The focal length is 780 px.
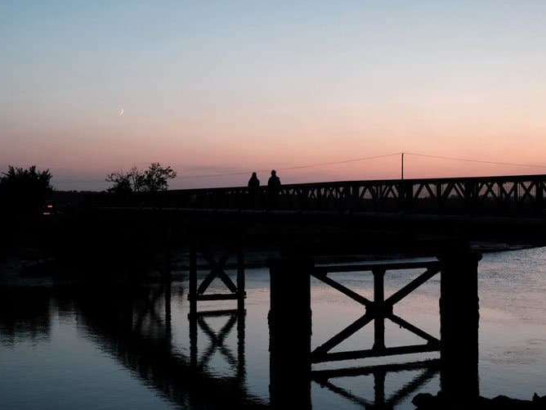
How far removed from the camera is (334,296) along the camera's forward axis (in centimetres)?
4069

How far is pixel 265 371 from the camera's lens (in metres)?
24.0

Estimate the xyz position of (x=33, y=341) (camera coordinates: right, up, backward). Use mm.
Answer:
(-8774, -4993, -28885)

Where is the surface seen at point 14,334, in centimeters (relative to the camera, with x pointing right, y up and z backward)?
(-985, -492, -3009)

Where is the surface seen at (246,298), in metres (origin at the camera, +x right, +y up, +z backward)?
(-1.39, -4.89, -41.20)

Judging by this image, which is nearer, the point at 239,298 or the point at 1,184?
the point at 239,298

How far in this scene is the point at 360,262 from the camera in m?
64.0

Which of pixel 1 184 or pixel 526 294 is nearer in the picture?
pixel 526 294

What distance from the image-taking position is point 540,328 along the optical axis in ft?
101

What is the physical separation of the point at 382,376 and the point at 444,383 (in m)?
1.87

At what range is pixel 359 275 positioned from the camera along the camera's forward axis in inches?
2120

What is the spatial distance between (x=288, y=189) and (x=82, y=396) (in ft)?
41.0

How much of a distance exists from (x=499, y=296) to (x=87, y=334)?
851 inches

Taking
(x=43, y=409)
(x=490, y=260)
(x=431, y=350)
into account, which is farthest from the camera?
(x=490, y=260)

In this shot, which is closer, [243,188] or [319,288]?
[243,188]

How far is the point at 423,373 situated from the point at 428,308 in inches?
520

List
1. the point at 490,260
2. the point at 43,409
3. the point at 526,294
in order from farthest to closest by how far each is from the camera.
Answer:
1. the point at 490,260
2. the point at 526,294
3. the point at 43,409

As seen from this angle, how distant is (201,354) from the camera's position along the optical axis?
26.8m

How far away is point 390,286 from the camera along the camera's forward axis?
46.2 metres

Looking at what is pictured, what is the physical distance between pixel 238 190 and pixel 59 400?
1738 cm

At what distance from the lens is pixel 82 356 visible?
2660 cm

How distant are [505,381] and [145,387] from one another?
10.2m

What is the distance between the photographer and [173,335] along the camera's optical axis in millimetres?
30737
